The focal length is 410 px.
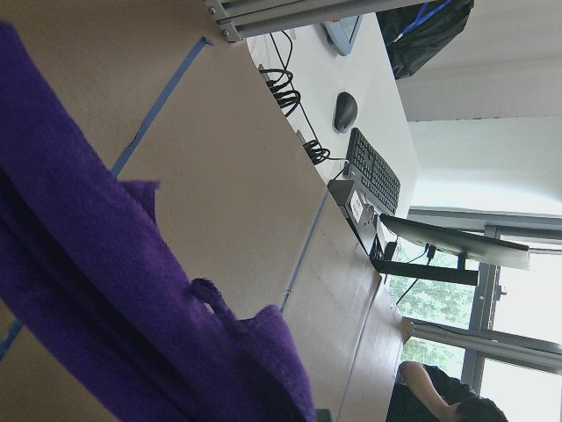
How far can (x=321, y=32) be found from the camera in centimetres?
95.4

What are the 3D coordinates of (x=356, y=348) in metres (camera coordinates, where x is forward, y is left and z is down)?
(1.026, -0.190, 0.339)

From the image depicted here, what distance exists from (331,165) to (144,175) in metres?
0.656

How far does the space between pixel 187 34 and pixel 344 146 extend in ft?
2.226

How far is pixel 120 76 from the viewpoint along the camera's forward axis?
1.372ft

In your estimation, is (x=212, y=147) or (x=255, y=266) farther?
(x=255, y=266)

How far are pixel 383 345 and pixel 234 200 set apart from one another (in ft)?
2.716

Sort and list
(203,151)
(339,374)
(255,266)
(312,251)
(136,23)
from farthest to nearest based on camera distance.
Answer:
(339,374) > (312,251) > (255,266) > (203,151) > (136,23)

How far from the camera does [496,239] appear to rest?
868 millimetres

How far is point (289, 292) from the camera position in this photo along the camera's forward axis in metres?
0.730

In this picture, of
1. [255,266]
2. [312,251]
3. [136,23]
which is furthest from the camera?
[312,251]

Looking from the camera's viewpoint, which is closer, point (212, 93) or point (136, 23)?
point (136, 23)

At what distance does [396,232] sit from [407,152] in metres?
0.632

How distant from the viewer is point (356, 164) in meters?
1.143

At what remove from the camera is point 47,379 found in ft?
1.239

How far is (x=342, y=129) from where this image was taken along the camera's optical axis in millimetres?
1063

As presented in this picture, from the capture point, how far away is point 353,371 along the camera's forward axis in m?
1.020

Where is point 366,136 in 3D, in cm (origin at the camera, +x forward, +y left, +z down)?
(122.8, -25.6, -23.0)

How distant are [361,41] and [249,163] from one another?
2.386ft

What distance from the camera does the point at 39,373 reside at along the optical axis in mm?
371

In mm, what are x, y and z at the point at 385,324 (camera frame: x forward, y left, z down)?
(1206, -308, 329)

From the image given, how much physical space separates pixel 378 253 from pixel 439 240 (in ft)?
0.983
